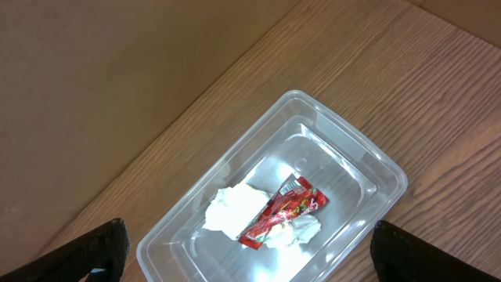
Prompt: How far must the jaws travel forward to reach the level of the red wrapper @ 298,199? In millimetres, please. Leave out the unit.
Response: 224

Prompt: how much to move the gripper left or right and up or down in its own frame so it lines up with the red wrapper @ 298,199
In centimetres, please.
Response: right by 7.0 / down by 15.7

